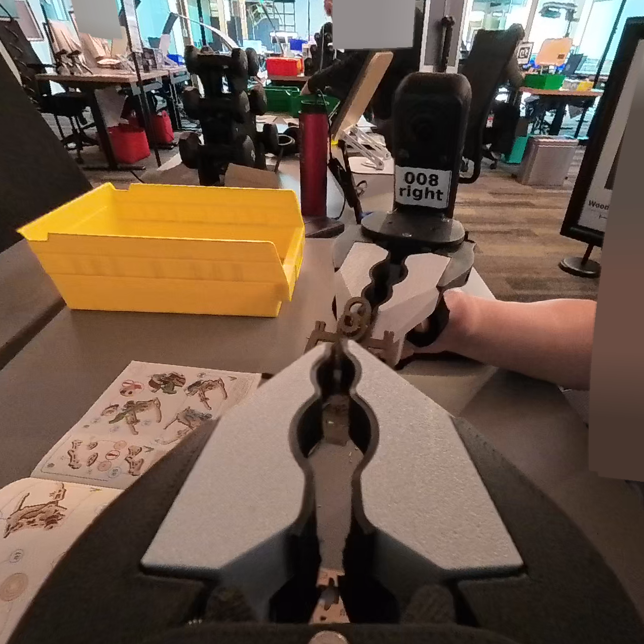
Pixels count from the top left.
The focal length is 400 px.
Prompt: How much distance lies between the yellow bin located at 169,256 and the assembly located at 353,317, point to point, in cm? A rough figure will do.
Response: about 36 cm

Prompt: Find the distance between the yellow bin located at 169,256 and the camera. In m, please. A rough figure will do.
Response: about 0.47 m

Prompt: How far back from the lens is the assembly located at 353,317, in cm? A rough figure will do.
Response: about 17 cm

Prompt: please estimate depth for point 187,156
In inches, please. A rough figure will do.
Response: about 42 in

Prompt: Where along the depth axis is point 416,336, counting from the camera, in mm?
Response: about 260 mm

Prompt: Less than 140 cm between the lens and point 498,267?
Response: no

